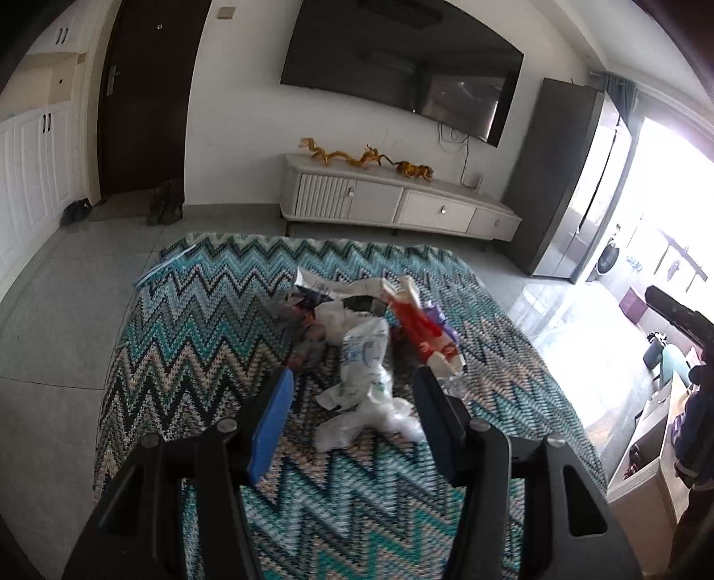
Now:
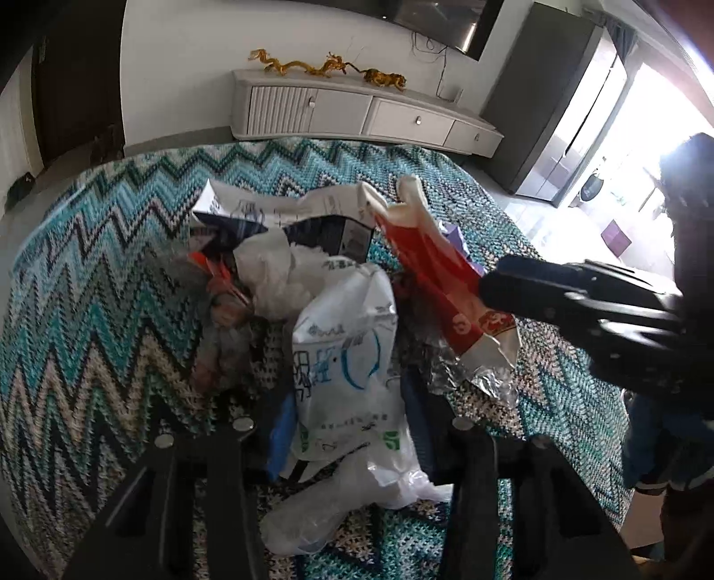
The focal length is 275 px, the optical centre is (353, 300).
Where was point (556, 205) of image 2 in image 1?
[573, 282]
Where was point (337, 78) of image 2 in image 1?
[373, 169]
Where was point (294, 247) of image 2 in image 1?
[346, 310]
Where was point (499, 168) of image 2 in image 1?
[518, 251]
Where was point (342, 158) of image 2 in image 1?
[373, 256]
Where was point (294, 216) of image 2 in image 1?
[346, 294]
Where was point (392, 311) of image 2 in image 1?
[385, 333]
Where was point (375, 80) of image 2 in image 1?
[406, 171]
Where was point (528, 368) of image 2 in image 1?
[483, 389]
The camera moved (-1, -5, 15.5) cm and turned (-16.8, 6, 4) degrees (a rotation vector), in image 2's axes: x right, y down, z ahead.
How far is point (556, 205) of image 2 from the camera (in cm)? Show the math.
Same point in image 1: (573, 282)
Lens distortion: too large to triangulate
Estimated depth ≈ 211.5 cm
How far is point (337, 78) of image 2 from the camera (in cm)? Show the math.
Same point in image 1: (373, 169)
Lens distortion: too large to triangulate
Estimated depth ≈ 101.3 cm
